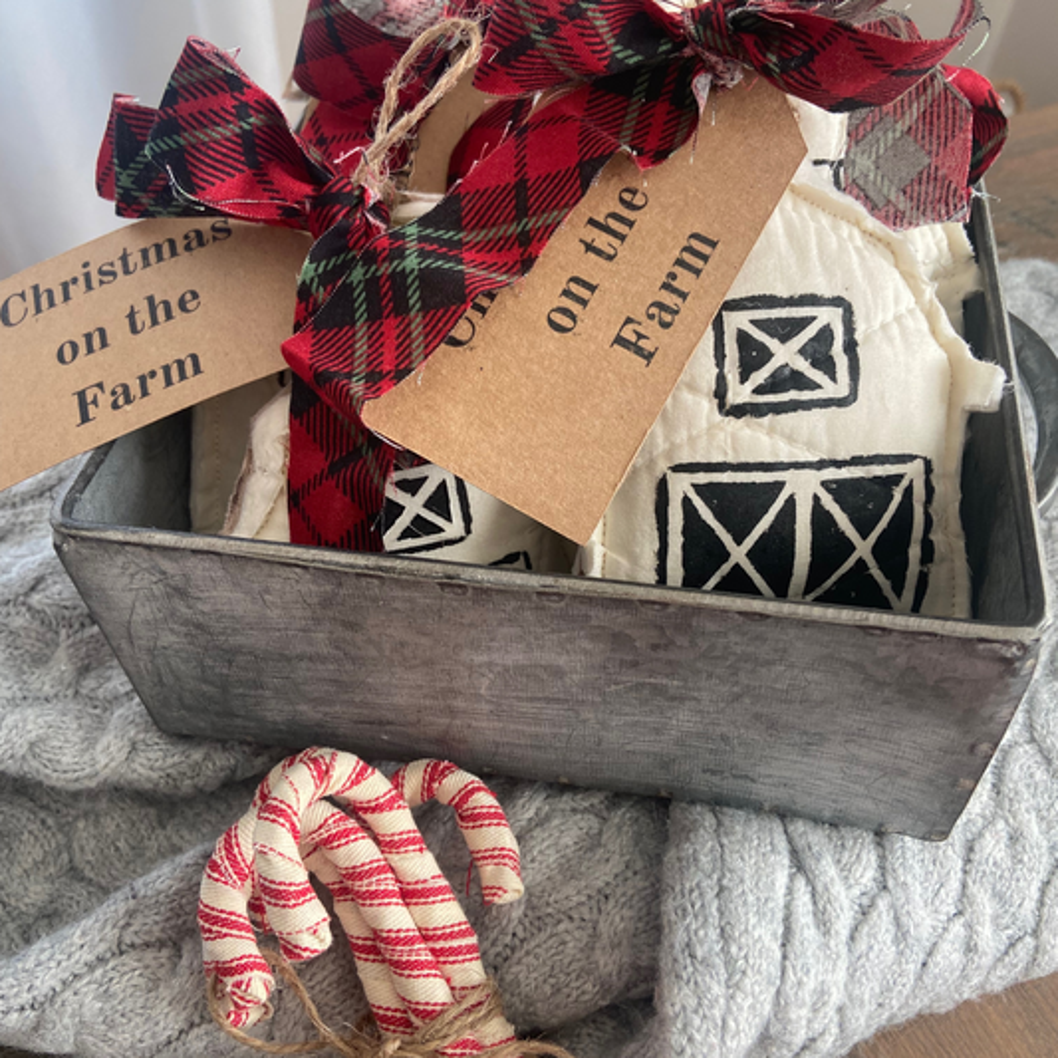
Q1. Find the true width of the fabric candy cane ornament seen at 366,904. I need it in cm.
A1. 7.7 cm

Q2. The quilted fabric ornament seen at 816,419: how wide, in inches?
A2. 3.5 in

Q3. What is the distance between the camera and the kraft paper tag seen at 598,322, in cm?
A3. 33.2 cm

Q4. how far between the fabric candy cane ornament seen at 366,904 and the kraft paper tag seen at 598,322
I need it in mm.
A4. 141 mm

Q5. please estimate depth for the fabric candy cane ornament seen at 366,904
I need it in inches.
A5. 13.7 in

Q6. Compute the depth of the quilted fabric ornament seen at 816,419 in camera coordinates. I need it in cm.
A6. 34.9 cm

